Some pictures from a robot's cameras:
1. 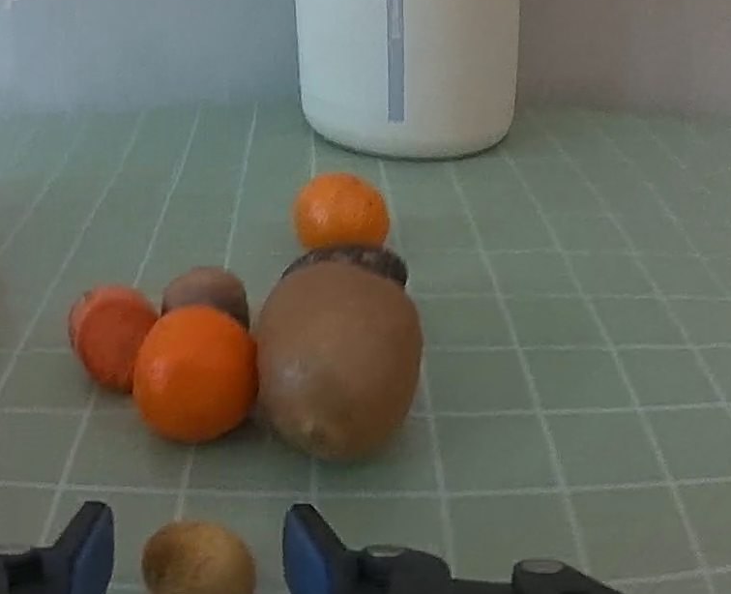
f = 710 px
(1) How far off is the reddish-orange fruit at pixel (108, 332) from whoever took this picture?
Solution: around 8.3 inches
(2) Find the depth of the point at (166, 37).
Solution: around 18.0 inches
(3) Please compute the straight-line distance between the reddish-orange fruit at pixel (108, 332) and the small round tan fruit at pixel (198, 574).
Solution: around 3.8 inches
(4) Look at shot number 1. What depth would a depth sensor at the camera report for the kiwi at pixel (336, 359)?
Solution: around 7.1 inches
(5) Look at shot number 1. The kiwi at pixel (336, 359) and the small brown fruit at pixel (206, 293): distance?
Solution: around 2.5 inches
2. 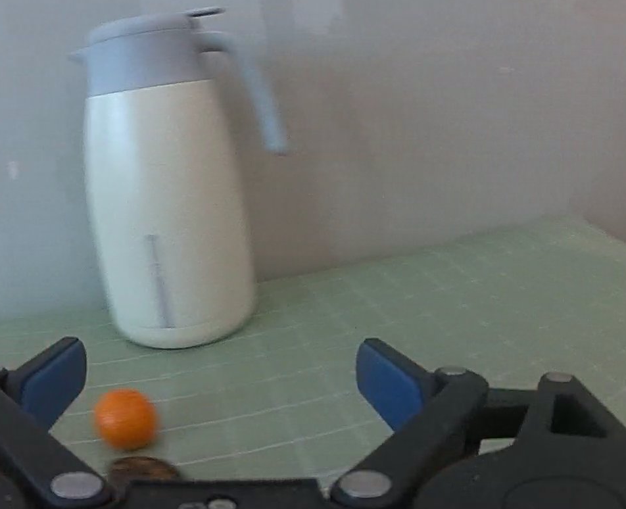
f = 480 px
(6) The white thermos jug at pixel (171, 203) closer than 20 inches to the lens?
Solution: yes
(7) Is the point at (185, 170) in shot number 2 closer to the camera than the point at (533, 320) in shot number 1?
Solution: no
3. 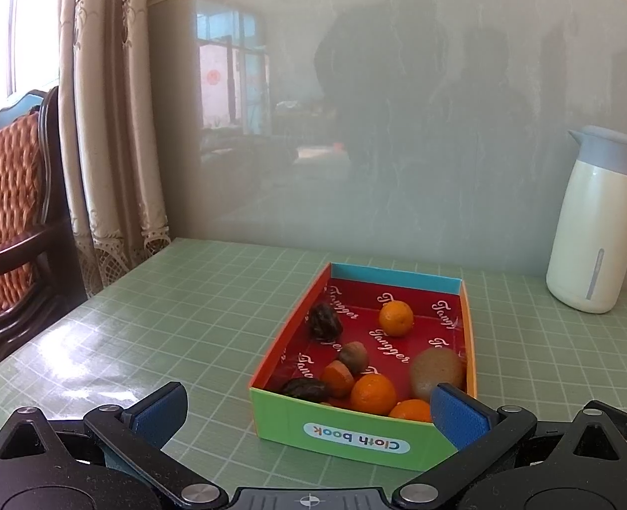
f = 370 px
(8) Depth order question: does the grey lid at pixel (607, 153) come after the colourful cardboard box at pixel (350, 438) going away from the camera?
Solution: yes
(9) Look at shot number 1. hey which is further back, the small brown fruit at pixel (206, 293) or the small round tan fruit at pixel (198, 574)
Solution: the small brown fruit
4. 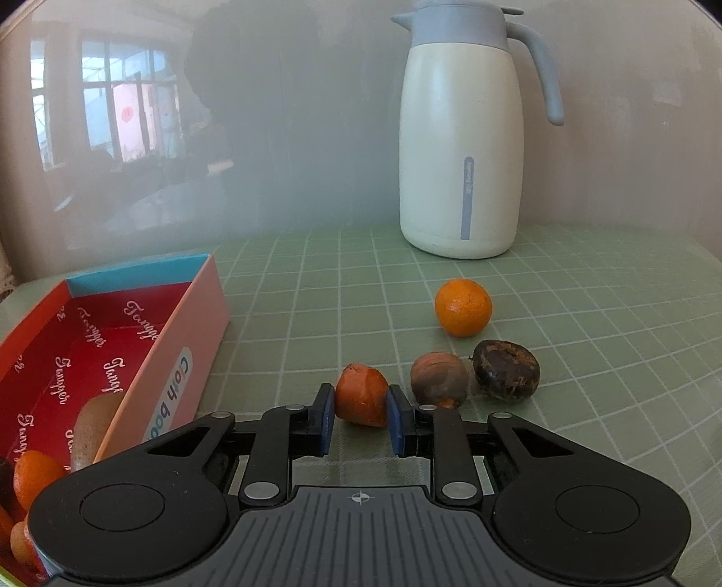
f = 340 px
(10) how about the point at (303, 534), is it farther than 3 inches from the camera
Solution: no
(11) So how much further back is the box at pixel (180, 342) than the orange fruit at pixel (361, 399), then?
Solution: around 1.0 inches
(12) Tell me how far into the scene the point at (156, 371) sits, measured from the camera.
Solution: around 5.2 inches
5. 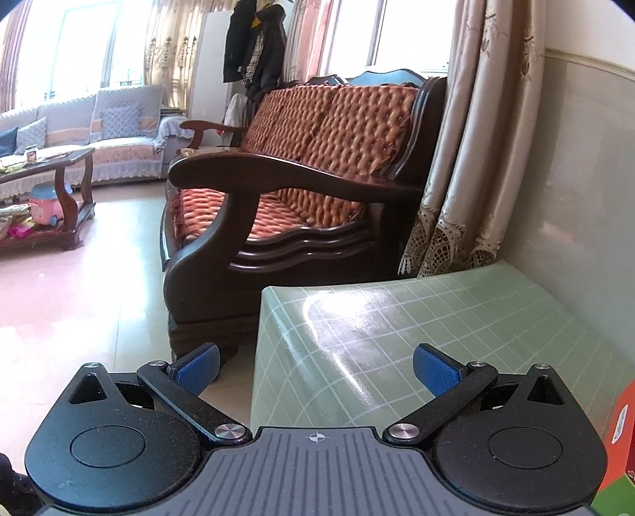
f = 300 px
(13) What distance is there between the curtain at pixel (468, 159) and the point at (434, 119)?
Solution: around 7.0 inches
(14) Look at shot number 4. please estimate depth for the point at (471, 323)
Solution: around 7.9 inches
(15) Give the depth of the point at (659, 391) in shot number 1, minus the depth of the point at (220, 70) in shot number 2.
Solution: -7.7 inches
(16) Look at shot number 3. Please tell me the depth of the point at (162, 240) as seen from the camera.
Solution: around 27.8 inches
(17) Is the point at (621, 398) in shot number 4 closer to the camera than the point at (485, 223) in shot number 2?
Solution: yes
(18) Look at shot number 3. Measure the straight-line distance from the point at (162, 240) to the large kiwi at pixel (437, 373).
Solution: around 23.7 inches
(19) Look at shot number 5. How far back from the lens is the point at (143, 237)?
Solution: around 48.2 inches
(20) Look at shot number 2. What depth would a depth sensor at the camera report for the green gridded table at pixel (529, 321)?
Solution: around 14.8 inches
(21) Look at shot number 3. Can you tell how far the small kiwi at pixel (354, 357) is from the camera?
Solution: around 12.7 inches
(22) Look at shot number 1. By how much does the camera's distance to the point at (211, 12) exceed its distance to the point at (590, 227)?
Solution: around 5.0 inches
